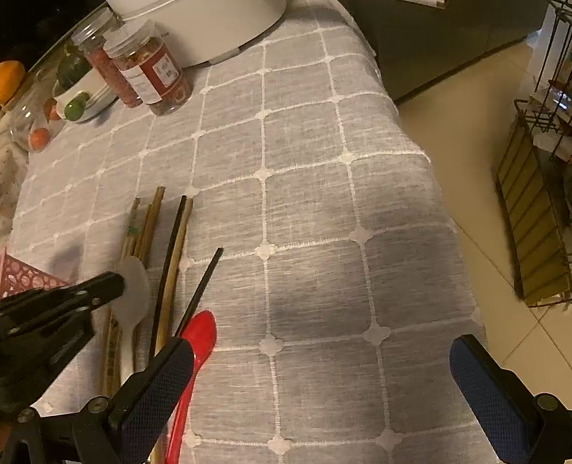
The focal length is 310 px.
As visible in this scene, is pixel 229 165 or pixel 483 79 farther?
pixel 483 79

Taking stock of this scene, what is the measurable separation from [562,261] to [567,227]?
4.2 centimetres

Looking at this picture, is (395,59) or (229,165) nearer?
(229,165)

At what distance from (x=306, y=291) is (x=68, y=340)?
15.4 cm

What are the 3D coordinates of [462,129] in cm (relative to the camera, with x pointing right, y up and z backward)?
(38.4, 23.7, -57.4)

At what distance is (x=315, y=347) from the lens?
7.49 inches

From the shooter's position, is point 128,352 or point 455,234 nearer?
point 455,234

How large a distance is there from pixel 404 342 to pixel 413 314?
0.019 metres

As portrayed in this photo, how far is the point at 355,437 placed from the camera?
0.516ft

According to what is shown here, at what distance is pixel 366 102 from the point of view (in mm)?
257

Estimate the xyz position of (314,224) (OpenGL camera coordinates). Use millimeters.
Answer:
(21, 5, -226)

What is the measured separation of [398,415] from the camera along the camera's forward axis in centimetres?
15.5

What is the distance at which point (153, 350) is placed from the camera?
0.213 meters

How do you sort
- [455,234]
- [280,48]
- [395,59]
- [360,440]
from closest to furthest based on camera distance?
1. [360,440]
2. [455,234]
3. [280,48]
4. [395,59]

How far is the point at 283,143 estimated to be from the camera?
0.265 m

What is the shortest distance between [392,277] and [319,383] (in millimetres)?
85

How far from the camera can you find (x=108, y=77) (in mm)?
313

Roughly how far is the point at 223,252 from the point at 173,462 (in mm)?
177

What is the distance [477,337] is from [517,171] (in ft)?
1.193

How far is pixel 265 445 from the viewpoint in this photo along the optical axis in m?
0.170

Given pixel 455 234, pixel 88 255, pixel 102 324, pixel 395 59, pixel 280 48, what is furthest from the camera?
pixel 395 59

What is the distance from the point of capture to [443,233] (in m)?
0.196

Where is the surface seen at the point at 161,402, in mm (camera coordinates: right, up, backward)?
(-41, -52, -80)
